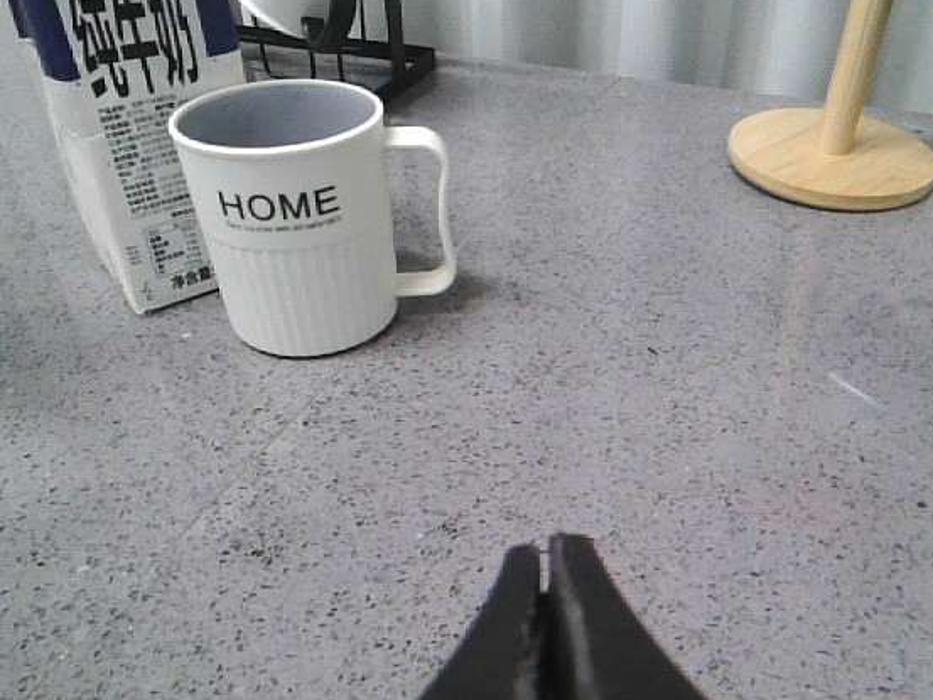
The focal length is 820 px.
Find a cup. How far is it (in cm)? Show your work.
Location: (302, 218)
Endpoints: (287, 80), (370, 339)
Span in the image = √((370 − 287)² + (339 − 80)²) = 272 px
Physical span ≈ 11.4 cm
Depth = focal length × physical span ÷ span in the image = 820 × 11.4 ÷ 272 = 34.4 cm
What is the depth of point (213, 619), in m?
0.252
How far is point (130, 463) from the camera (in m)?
0.308
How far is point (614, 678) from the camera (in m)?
0.079
